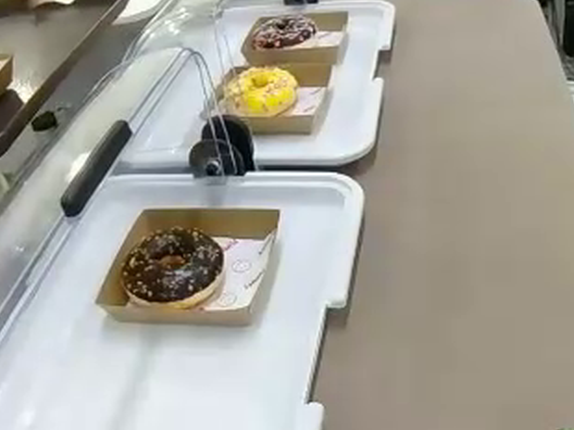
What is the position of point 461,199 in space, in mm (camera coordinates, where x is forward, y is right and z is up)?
(661, 176, 17)

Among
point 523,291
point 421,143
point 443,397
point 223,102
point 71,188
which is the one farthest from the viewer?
point 223,102

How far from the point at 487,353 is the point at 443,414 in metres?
0.07

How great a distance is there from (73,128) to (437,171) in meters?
0.38

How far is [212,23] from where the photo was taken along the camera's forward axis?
2.137 ft

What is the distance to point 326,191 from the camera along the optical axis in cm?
66.1

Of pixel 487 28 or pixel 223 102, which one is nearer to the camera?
pixel 223 102

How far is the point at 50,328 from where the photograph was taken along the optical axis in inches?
22.94

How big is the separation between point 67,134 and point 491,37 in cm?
68.7

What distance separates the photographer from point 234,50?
969 mm

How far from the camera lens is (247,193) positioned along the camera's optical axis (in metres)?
0.68

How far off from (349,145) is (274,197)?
0.10m

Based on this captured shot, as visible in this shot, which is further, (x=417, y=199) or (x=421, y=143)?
(x=421, y=143)

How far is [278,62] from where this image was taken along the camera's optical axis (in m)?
0.91

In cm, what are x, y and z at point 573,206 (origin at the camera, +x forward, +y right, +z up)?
(63.0, 28.5, 1.2)

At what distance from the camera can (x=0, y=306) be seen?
0.34 m

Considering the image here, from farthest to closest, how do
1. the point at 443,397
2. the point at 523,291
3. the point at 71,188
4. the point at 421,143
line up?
1. the point at 421,143
2. the point at 523,291
3. the point at 443,397
4. the point at 71,188

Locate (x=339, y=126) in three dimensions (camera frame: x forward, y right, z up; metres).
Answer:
(0.766, 0.060, 0.101)

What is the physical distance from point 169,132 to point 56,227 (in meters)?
0.42

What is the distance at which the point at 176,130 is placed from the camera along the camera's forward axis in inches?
31.38

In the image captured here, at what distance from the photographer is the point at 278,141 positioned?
0.75 metres

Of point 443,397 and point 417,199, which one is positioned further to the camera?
point 417,199

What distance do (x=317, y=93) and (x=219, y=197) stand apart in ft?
0.75
